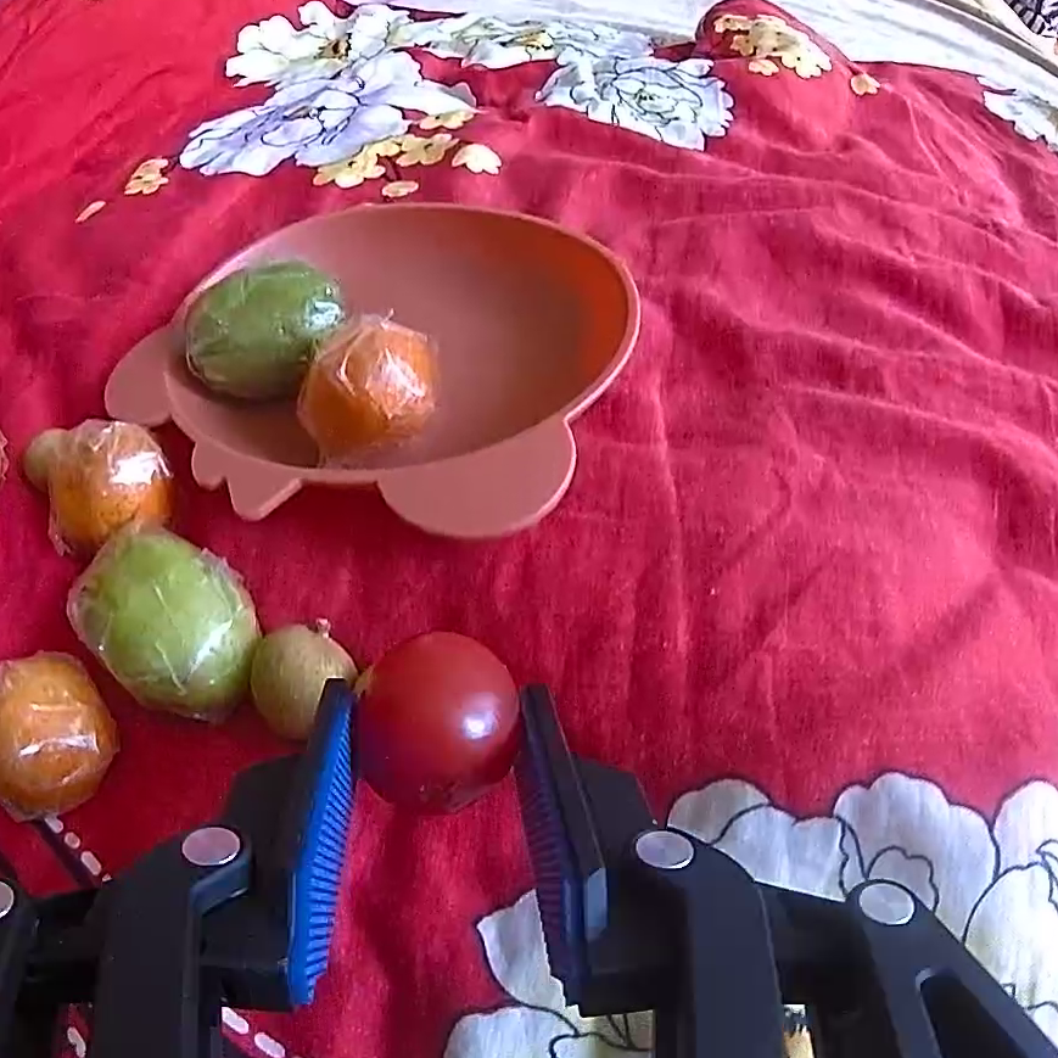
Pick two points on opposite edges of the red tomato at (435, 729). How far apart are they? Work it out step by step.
Physical size ≈ 2.9 cm
Endpoints: (435, 632), (435, 813)
Size in pixels = 813 - 632 = 181 px
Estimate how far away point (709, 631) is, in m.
0.15
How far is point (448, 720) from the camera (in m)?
0.11
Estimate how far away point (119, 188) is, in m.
0.35
